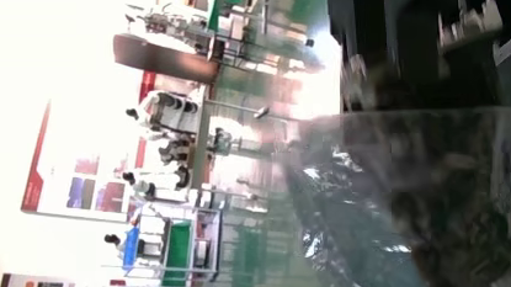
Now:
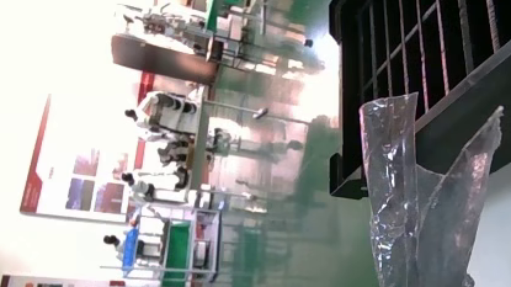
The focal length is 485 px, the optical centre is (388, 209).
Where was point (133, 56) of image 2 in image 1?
[135, 55]
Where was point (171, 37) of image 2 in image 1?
[173, 36]
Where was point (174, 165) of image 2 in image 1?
[174, 164]
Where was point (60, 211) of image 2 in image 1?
[61, 209]
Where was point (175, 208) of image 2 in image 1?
[176, 207]
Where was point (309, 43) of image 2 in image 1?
[310, 43]
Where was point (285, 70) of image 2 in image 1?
[286, 70]
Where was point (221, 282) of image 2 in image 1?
[221, 282]
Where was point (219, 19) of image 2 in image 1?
[221, 18]
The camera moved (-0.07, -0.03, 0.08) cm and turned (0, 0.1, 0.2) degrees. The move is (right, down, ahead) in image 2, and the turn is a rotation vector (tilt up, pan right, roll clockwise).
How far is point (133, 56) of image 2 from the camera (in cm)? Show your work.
Match in image 1: (135, 55)
Lens distortion: small
Without the rotation = (135, 55) rotated by (0, -0.1, -0.2) degrees = (133, 56)
Parallax in x = 133 - 133 = 0 px, too small to triangulate
Depth by eye ≈ 589.8 cm
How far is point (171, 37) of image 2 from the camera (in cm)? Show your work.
Match in image 1: (173, 36)
Lens distortion: small
Without the rotation = (173, 36) rotated by (0, -0.1, -0.2) degrees = (171, 37)
Parallax in x = 171 - 171 = 0 px, too small to triangulate
Depth by eye ≈ 579.9 cm
